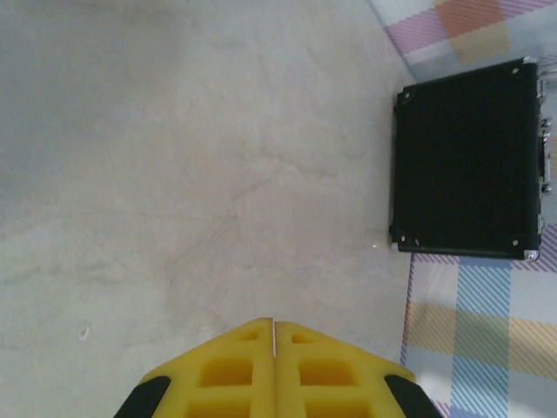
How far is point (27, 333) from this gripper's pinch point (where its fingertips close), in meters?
0.195

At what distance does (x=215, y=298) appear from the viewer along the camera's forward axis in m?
0.317

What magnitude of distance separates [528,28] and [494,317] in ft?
1.690

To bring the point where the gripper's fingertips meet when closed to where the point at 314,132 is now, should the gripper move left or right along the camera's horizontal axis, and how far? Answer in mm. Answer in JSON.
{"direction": "right", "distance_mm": 52}

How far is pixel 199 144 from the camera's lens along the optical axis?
1.003ft

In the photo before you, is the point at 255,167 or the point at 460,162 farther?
the point at 460,162

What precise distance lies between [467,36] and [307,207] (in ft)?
1.605

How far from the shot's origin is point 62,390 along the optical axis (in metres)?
0.221

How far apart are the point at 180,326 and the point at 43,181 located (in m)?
0.154

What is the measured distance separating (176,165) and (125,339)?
0.462 ft

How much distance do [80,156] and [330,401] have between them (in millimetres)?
235

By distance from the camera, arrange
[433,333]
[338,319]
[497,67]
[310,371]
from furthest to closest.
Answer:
1. [433,333]
2. [497,67]
3. [338,319]
4. [310,371]

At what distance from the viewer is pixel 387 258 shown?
0.603m

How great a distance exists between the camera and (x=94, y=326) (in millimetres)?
237

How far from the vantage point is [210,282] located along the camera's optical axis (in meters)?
0.313

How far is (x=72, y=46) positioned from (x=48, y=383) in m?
0.222

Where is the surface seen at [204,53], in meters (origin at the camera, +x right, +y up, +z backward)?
(-0.063, 0.143, -0.311)

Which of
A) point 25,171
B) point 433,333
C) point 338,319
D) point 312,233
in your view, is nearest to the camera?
point 25,171

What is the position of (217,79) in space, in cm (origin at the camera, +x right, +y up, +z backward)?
(-5.3, 12.3, -32.2)

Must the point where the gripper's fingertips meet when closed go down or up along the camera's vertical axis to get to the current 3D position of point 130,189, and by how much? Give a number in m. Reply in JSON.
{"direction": "up", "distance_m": 0.051}

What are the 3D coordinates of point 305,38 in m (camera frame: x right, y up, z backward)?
(0.040, 0.215, -0.427)

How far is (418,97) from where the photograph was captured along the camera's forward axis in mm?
591

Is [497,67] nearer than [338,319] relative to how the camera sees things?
No

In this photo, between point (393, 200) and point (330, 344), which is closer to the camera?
point (330, 344)

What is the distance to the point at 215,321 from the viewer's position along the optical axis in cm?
31.6

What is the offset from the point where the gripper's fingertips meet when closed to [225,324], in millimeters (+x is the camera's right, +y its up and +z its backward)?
(-46, -74, -233)

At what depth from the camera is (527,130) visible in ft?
1.571
